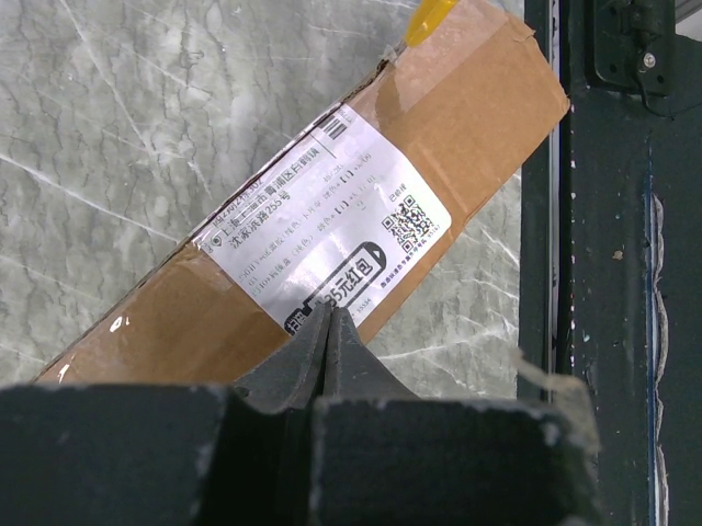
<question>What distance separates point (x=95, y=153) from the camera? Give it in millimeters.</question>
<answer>204</answer>
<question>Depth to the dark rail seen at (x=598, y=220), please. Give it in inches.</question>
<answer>11.0</answer>
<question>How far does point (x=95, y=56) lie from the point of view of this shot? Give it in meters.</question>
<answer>0.207</answer>
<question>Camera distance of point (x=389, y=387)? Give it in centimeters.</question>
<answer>8.1</answer>
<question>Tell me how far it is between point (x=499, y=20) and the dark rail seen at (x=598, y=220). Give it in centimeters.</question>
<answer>16.0</answer>
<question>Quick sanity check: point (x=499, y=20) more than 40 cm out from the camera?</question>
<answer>No</answer>
